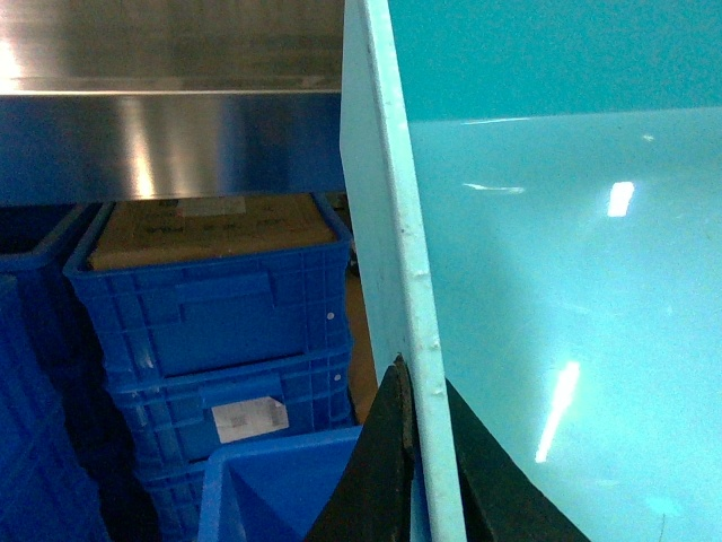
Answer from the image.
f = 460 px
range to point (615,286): 18.2 cm
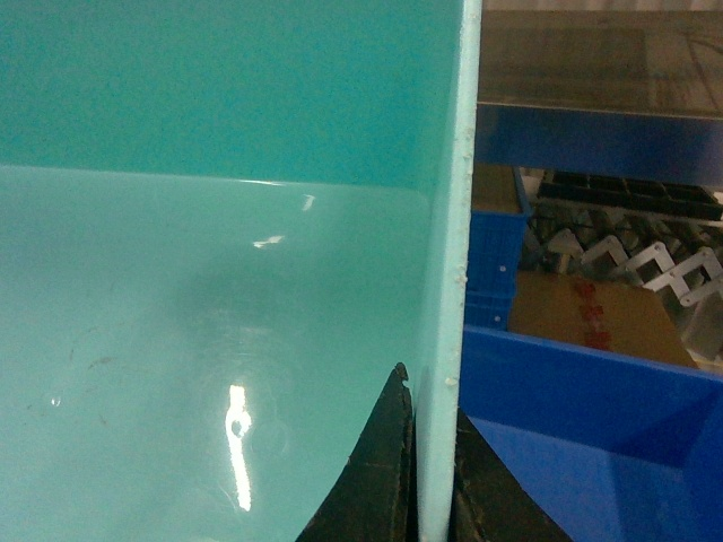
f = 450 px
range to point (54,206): 21.6 cm
